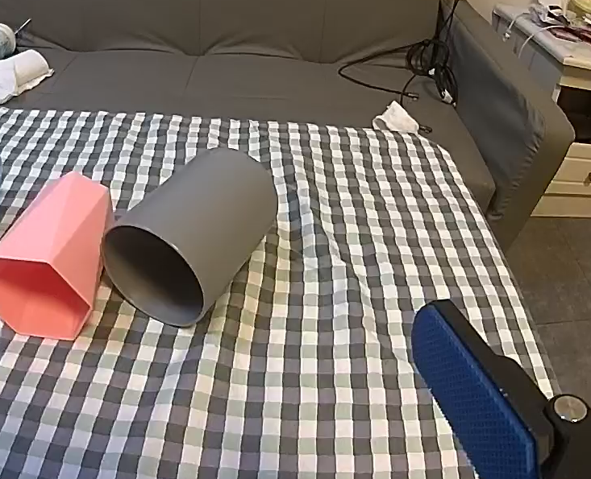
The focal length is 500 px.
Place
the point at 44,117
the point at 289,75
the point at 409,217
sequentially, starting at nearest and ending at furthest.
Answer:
the point at 409,217, the point at 44,117, the point at 289,75

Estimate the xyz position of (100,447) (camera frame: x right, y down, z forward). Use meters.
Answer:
(-0.089, 0.106, 0.216)

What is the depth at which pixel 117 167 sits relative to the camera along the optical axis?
38.1 cm

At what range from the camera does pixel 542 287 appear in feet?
3.52

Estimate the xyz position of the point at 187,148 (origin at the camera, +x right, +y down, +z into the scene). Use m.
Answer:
(-0.092, -0.077, 0.413)

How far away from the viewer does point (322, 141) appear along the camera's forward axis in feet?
1.47

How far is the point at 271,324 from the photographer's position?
29.4 centimetres

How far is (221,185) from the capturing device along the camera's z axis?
282mm

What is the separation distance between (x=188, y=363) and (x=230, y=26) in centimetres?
98.1

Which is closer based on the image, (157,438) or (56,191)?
(157,438)

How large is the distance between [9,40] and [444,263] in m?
1.06

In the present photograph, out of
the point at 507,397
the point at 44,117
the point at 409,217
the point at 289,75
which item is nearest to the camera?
the point at 507,397

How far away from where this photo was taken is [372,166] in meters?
0.44

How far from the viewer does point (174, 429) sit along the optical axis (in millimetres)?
230

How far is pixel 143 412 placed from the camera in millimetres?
236

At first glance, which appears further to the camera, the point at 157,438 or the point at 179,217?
the point at 179,217

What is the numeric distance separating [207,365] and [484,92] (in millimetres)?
856

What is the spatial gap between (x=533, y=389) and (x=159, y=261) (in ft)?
0.83

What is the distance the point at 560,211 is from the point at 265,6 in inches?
37.99

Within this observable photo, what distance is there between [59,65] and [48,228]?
90.1 centimetres

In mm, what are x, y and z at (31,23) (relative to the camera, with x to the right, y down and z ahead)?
(-640, -521, 1010)

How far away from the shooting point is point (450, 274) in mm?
342

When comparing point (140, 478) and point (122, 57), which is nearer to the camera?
point (140, 478)
